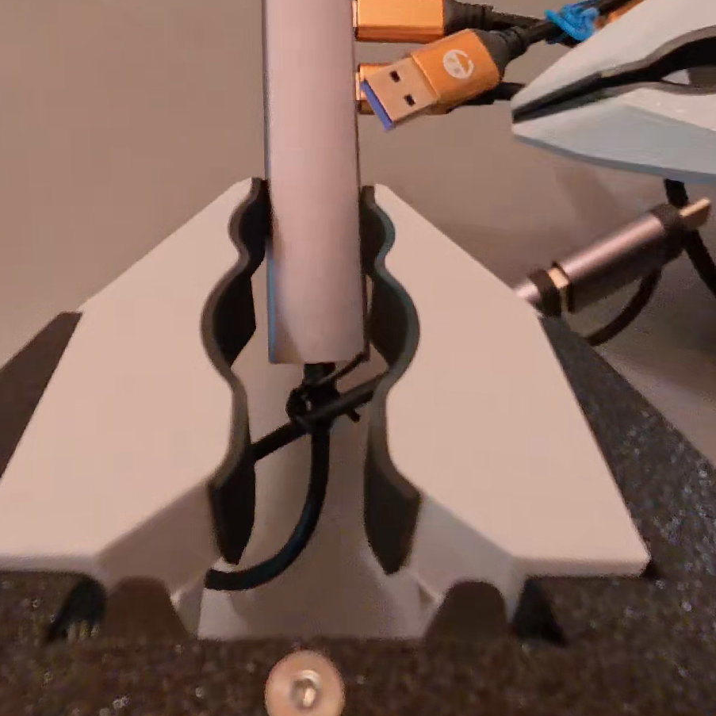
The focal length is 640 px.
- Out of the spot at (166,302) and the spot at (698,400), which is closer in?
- The spot at (166,302).
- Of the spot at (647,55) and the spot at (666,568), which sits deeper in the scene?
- The spot at (647,55).
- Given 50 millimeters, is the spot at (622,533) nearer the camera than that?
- No.
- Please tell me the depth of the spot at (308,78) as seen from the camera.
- 134 millimeters.
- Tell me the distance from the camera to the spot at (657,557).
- 71 millimeters.
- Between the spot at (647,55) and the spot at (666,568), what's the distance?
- 102 millimeters.
